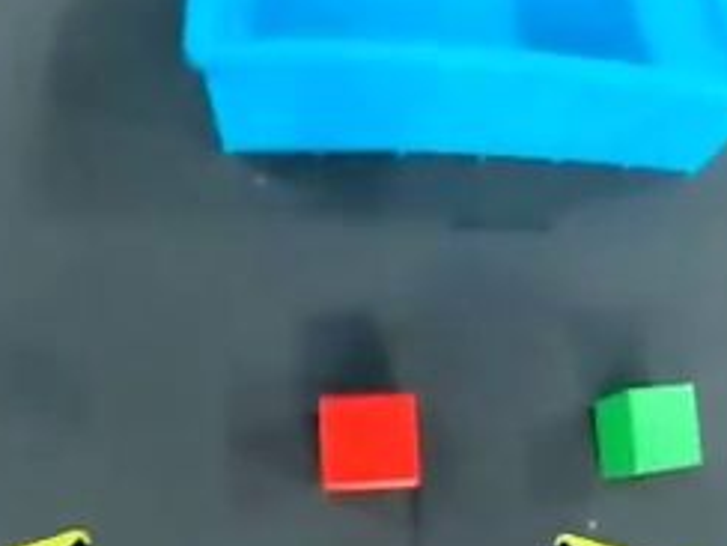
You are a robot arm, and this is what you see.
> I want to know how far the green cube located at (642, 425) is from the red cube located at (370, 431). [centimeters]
10 cm
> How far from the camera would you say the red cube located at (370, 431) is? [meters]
About 0.19 m from the camera.
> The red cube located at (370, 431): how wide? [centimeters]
Approximately 3 cm.
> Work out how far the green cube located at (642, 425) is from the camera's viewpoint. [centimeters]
The depth is 20 cm.
